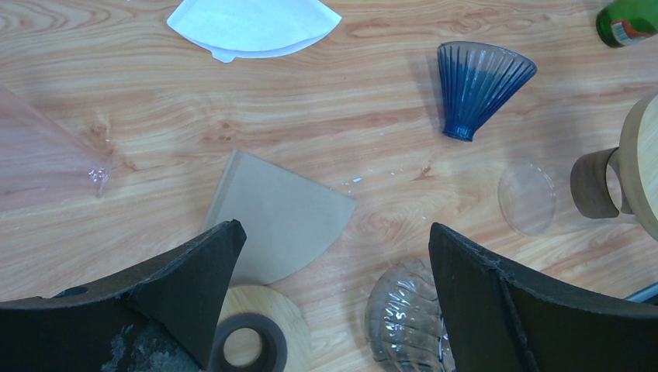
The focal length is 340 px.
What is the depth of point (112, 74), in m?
0.260
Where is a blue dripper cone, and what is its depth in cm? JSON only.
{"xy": [485, 71], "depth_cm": 30.0}
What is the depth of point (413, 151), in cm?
33.9
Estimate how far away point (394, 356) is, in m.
0.258
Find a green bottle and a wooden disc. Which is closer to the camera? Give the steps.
Green bottle: pixel (627, 19), depth ~ 43.0 cm
Wooden disc: pixel (638, 142), depth ~ 22.5 cm
Depths: 22.5 < 43.0
Closer: wooden disc
